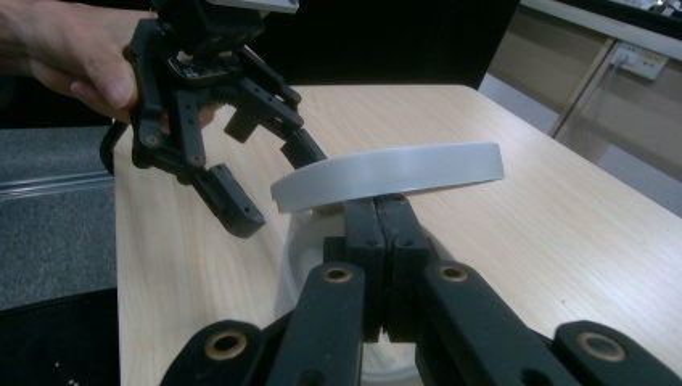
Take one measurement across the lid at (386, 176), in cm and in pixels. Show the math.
Actual size ≈ 1.2 cm
Opposite edges: (382, 150), (389, 193)
Apparent size = √((389 - 382)² + (193 - 150)²) = 44 px
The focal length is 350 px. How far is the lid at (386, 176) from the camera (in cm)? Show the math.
Depth = focal length × actual size / apparent size = 350 × 1.2 / 44 = 9.5 cm
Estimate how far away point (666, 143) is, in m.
1.11
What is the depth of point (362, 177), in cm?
9.6
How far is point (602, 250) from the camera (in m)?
0.35
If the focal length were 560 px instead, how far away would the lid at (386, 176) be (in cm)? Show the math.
Depth = focal length × actual size / apparent size = 560 × 1.2 / 44 = 15.3 cm
